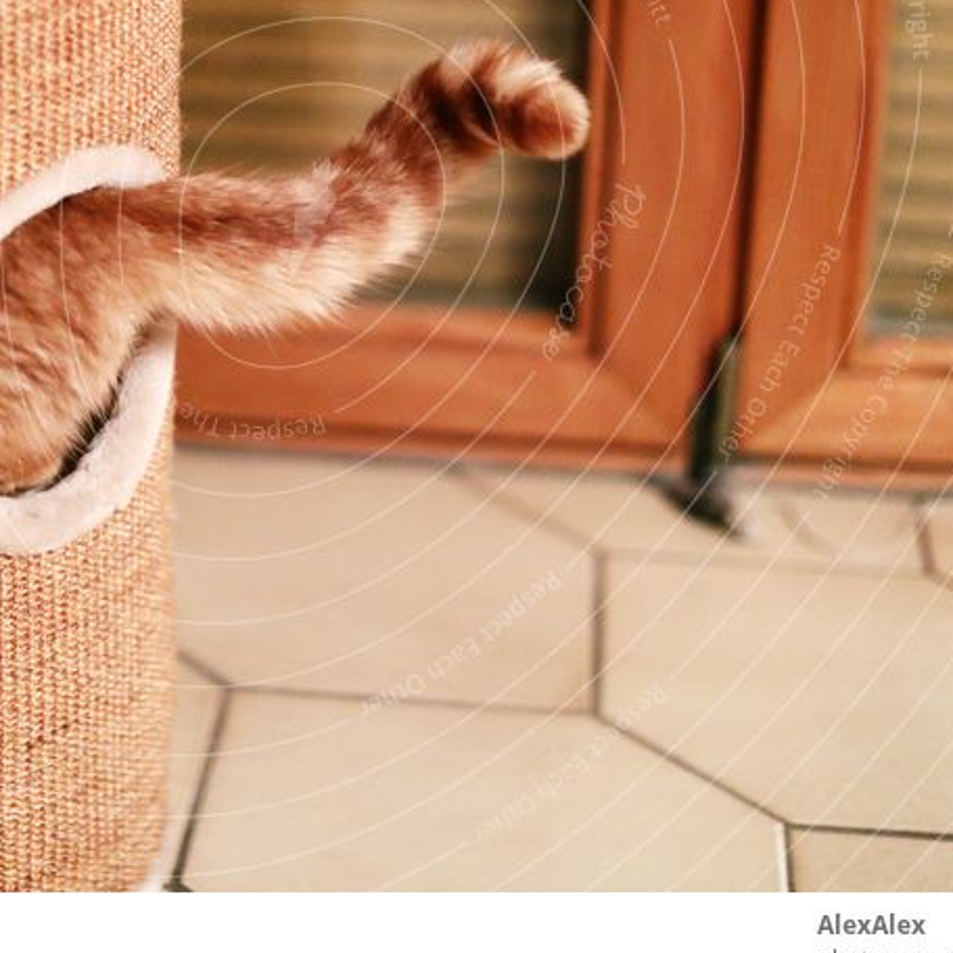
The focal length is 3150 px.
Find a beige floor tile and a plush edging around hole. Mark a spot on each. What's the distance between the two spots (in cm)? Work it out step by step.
Beige floor tile: at (458, 803), depth ~ 188.7 cm
Plush edging around hole: at (103, 452), depth ~ 165.6 cm
Gap across the image ~ 29.8 cm
Depth gap = 188.7 - 165.6 = 23.1 cm
Total distance = sqrt(gap across the image**2 + depth gap**2) = sqrt(29.8**2 + 23.1**2) = 37.7 cm
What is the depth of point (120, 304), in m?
1.61
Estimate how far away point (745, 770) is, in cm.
192.3
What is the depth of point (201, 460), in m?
2.27
